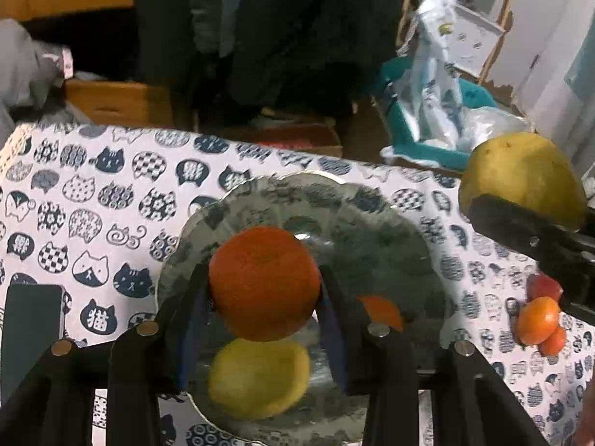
Prompt: To bring the camera into contact with one of the yellow fruit at 256,379 or the large orange at 263,276, which needs more travel?
Response: the yellow fruit

Prompt: If a point cloud filter discards everything nearer than a cutoff distance, which of the smaller orange at 383,311 or the large orange at 263,276 could survive while the other is cut?
Response: the smaller orange

Prompt: Seen by the camera, which item is not farther right, the smaller orange at 383,311 or the yellow fruit at 256,379?
Response: the yellow fruit

Prompt: In the camera image, the smaller orange at 383,311 is present on which side of the large orange at 263,276: left or right?
Response: right

